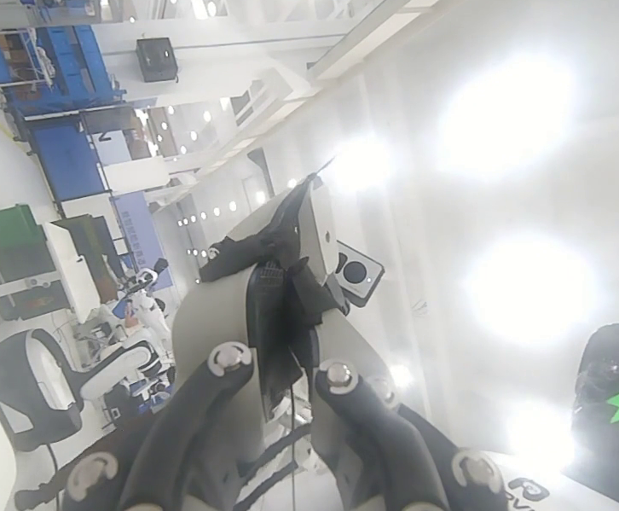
Input: Which object lies further away from the lens, the spot at (433, 72) or the spot at (58, 62)? Return JSON.
Output: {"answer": "spot at (58, 62)"}
Input: Which object lies further away from the lens, the spot at (188, 37) or the spot at (49, 451)? Return JSON.
Output: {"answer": "spot at (188, 37)"}
Input: Which object lies further away from the lens, the spot at (248, 130) or the spot at (572, 81)? Return JSON.
Output: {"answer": "spot at (248, 130)"}
Input: What is the distance between the camera and the spot at (606, 62) (m)? Return JSON.
Output: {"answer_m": 3.06}
